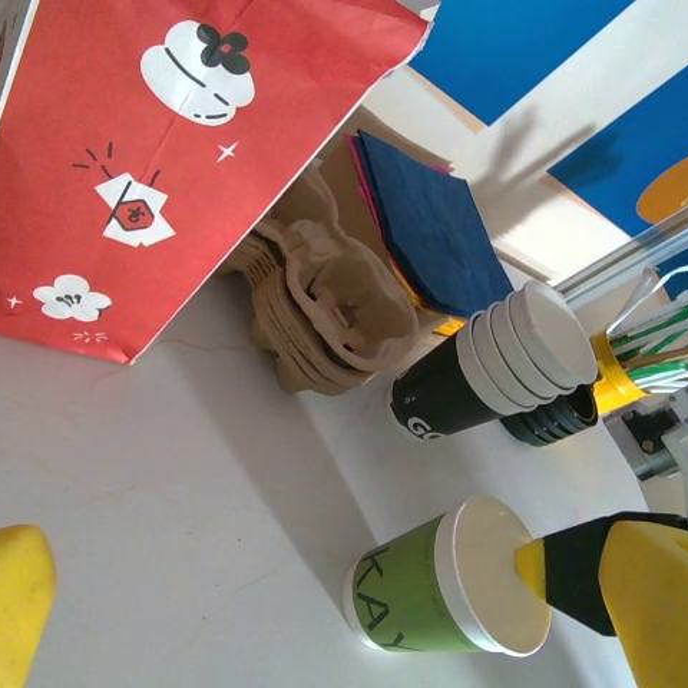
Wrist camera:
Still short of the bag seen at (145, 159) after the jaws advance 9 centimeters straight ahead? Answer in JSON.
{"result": true}
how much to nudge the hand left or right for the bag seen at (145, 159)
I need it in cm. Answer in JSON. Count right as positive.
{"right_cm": -7.1}
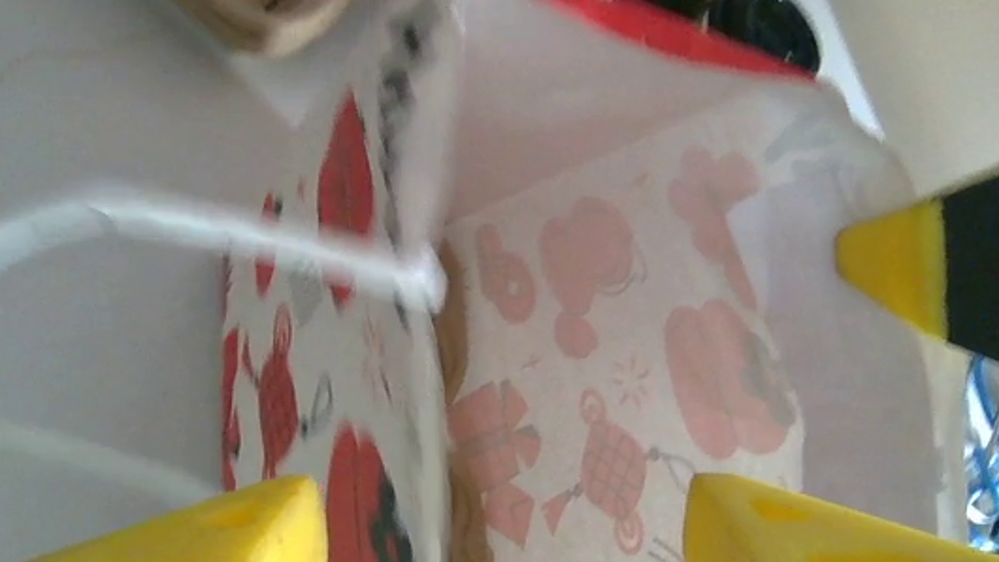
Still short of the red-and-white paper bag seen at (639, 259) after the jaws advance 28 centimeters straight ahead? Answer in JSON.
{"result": false}
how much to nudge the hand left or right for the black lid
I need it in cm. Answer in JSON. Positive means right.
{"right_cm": 16.8}
